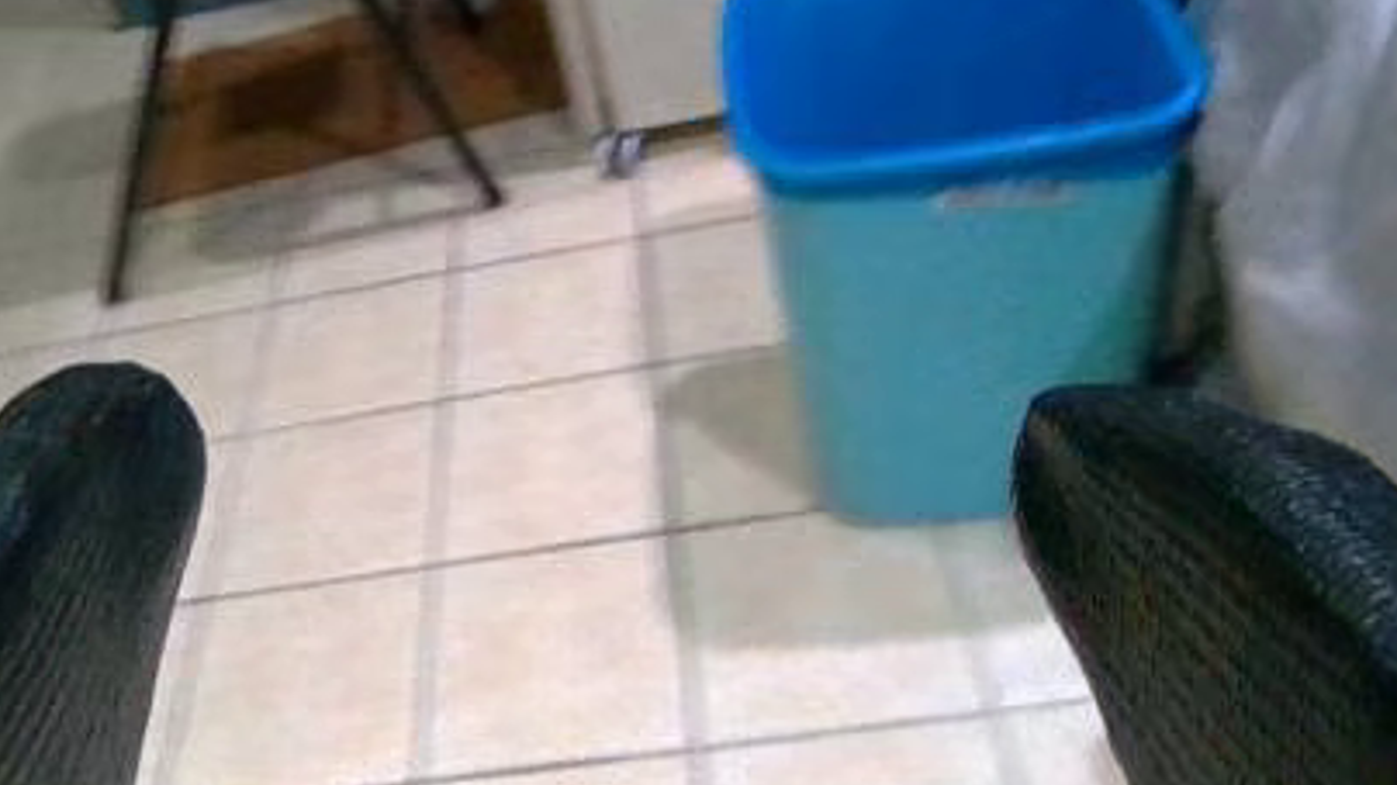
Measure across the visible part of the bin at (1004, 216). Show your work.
Actual span ~ 23.3 cm
Edge pixels: (776, 262), (1176, 182)
Span in pixels = sqrt((1176 - 776)**2 + (262 - 182)**2) = 408 px
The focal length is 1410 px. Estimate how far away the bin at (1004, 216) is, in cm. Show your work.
Depth = focal length * actual span / span in pixels = 1410 * 23.3 / 408 = 80.5 cm
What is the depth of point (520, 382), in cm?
124.2
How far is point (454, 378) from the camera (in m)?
1.269
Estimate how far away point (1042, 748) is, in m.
0.859
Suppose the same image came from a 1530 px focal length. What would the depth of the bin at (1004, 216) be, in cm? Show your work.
Depth = focal length * actual span / span in pixels = 1530 * 23.3 / 408 = 87.4 cm
